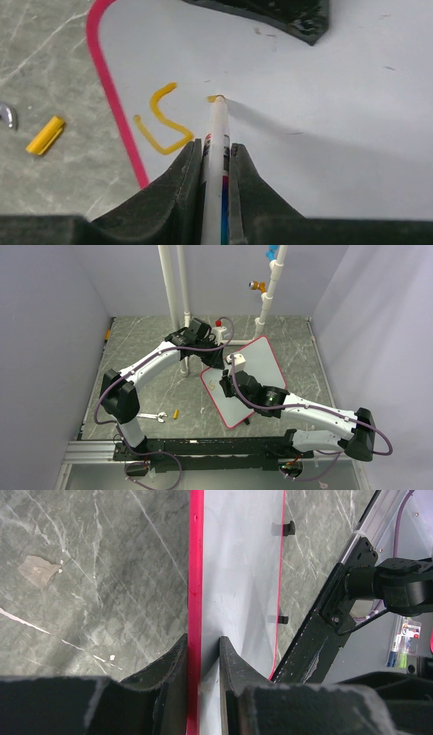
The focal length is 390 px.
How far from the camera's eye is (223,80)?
17.9cm

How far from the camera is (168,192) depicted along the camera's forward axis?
0.092 m

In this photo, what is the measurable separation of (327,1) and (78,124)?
295mm

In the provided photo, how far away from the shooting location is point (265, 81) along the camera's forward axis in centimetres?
17.8

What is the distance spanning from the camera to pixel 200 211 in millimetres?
92

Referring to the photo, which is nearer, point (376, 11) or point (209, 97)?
point (376, 11)

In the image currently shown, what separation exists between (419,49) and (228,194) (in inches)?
4.93

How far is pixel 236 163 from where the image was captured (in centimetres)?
11.3

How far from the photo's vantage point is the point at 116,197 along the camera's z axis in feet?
1.175

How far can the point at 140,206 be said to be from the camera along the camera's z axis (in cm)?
8.4

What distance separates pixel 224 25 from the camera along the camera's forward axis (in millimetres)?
168

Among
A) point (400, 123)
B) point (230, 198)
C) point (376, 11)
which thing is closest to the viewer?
point (230, 198)

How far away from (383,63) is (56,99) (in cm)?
31.9

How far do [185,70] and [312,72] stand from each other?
0.058m

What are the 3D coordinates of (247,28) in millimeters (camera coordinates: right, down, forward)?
(14, -41, 168)

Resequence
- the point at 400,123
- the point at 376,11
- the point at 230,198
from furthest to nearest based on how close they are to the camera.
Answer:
the point at 400,123, the point at 376,11, the point at 230,198

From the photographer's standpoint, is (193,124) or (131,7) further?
(193,124)

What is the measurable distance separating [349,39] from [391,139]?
0.055 meters

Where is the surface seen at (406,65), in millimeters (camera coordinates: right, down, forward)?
(87, -26, 171)

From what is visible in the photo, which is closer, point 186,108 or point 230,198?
point 230,198

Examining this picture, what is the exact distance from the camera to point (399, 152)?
18.6cm

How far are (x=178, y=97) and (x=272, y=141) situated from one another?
0.051 m

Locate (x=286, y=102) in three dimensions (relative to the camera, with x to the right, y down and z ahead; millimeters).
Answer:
(33, -9, 182)
